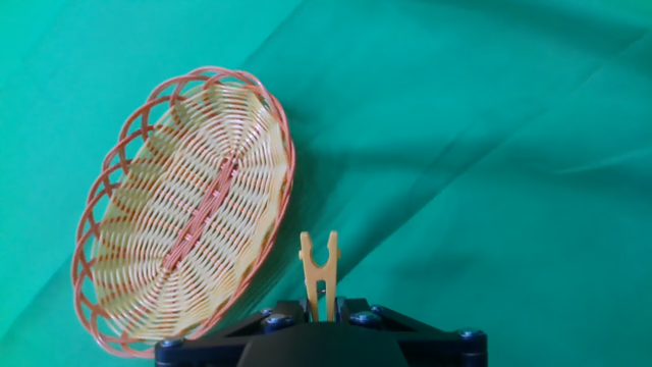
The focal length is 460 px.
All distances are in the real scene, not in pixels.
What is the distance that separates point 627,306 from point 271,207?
0.208 m

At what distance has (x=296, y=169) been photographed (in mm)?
318

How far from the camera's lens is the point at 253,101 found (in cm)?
30.1

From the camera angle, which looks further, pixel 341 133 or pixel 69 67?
pixel 69 67

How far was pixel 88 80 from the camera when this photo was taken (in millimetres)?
405

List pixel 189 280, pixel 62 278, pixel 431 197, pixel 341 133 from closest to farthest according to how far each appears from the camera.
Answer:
1. pixel 431 197
2. pixel 341 133
3. pixel 189 280
4. pixel 62 278

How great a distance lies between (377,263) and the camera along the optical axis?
0.297 metres

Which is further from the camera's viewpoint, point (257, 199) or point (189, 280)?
point (189, 280)

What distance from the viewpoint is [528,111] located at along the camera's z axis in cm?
25.2

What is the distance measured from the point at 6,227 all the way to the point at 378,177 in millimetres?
405

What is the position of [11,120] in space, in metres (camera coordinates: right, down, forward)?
(-0.315, -0.058, 0.457)

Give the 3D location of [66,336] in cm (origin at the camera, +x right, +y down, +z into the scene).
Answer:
(-25.0, 15.0, 44.0)

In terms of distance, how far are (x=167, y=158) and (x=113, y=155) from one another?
0.038 m

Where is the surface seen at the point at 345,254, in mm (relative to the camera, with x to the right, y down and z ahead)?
(11, 50, 306)

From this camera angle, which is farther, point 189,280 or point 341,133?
point 189,280

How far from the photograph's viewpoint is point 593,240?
24.3 centimetres

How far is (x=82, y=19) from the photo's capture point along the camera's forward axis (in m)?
0.405

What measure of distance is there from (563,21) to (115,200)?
329 mm

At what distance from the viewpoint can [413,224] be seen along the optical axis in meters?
0.285

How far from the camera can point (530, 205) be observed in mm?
255

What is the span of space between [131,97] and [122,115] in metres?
0.019

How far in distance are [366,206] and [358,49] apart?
0.329 feet

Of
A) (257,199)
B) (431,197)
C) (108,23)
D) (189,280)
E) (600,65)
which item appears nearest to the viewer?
(600,65)
